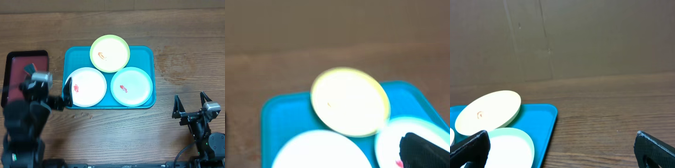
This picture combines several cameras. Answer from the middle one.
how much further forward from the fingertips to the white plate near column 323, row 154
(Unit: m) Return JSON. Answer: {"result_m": 0.199}
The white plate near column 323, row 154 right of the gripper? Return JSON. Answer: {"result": true}
